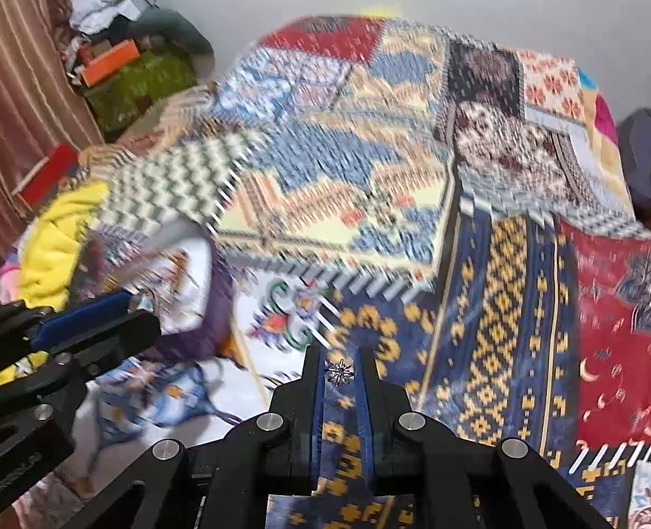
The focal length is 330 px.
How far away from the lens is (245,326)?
0.690 ft

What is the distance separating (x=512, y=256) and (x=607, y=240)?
0.367 feet

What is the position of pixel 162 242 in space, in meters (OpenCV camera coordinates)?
(-0.122, -0.017, 0.227)

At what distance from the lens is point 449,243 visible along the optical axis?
19.0 centimetres

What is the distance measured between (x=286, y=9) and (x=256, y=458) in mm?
1609

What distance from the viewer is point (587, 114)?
42.7 centimetres

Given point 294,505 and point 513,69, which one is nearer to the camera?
point 294,505

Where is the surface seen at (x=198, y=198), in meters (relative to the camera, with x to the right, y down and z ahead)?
(-0.113, -0.059, 0.277)

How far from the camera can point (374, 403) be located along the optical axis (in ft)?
0.28

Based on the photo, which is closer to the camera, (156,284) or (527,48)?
(156,284)

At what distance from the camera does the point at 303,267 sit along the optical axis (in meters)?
0.21

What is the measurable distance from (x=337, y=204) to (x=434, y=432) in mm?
179

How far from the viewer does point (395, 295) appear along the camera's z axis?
18.9 centimetres

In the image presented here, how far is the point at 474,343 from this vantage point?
171 mm

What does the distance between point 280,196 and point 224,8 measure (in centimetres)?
157.8

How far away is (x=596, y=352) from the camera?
0.14 m

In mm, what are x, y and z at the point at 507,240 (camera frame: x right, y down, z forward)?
(114, -16, 187)

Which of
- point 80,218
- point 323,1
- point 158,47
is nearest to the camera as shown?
point 80,218

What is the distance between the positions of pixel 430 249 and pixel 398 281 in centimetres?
2.7

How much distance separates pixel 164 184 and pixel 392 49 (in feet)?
1.68

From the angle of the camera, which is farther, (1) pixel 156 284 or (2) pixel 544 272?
(1) pixel 156 284

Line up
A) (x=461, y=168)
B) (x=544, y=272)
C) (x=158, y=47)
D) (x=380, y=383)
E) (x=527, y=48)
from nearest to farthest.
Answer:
1. (x=380, y=383)
2. (x=544, y=272)
3. (x=461, y=168)
4. (x=527, y=48)
5. (x=158, y=47)

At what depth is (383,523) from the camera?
5.02 inches
